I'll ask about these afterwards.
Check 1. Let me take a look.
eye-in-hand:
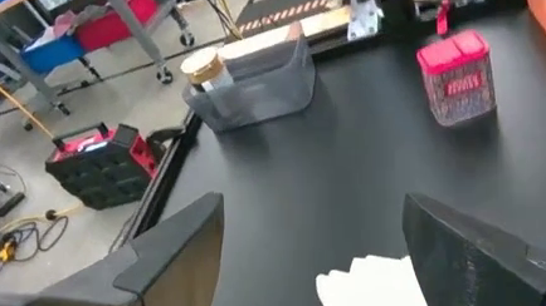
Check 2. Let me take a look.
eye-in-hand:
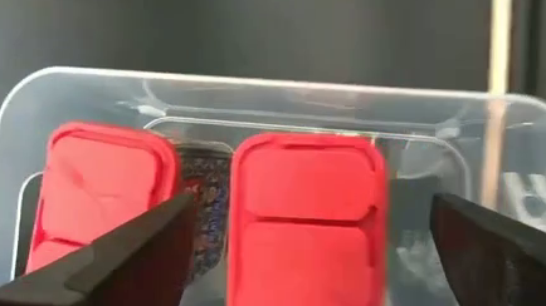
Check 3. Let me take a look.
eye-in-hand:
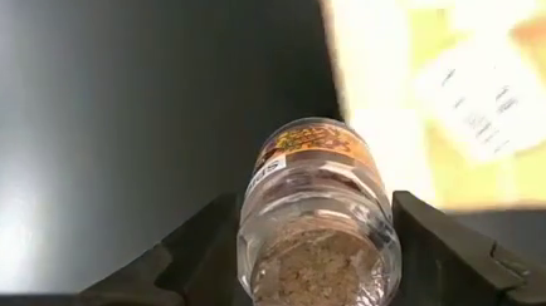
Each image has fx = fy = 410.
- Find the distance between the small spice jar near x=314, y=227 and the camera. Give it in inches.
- 3.4 inches.
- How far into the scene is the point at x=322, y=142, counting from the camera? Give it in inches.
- 4.6 inches.
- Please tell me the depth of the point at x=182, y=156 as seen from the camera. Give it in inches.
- 8.2 inches.
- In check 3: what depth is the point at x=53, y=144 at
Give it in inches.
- 8.9 inches.
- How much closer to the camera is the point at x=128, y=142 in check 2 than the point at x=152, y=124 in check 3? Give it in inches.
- 2.7 inches.
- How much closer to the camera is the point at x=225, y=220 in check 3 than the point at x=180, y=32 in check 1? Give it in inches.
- 141.2 inches.
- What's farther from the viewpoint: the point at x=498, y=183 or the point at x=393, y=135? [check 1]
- The point at x=393, y=135.
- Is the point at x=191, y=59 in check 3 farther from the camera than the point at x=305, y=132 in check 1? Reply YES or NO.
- NO.
